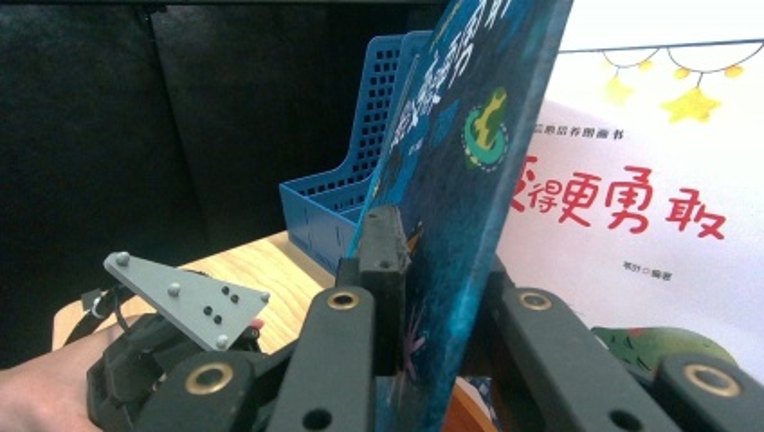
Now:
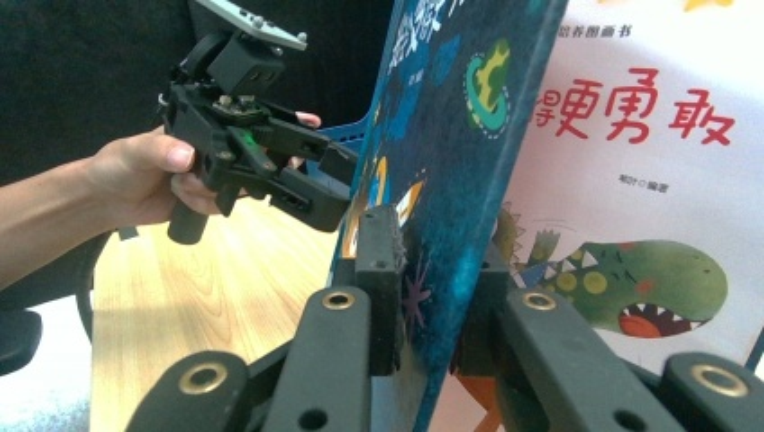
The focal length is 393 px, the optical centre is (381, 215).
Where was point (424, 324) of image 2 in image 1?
on the gripper
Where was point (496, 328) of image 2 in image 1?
on the gripper
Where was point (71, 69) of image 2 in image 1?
[34, 124]
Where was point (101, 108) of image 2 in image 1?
[67, 162]
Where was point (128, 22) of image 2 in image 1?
[96, 75]
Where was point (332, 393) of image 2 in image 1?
on the gripper
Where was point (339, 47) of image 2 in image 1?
[312, 91]
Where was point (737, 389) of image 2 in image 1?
on the gripper
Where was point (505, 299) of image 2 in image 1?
on the gripper
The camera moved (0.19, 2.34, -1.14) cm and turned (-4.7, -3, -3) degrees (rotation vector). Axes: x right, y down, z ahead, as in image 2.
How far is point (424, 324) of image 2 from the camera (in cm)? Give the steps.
Match in image 1: it moves with the camera, so can't triangulate
Estimated depth ≈ 8.2 cm
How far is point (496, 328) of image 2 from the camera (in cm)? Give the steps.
Match in image 1: it moves with the camera, so can't triangulate
Estimated depth ≈ 7.3 cm
